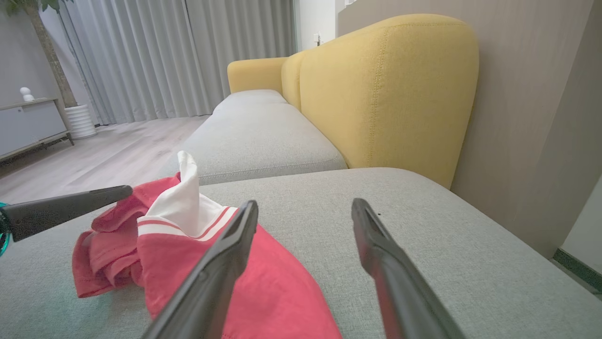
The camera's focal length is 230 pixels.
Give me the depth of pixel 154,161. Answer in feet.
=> 5.7
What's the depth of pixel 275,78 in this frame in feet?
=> 8.4
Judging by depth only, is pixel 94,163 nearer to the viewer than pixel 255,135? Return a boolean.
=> False
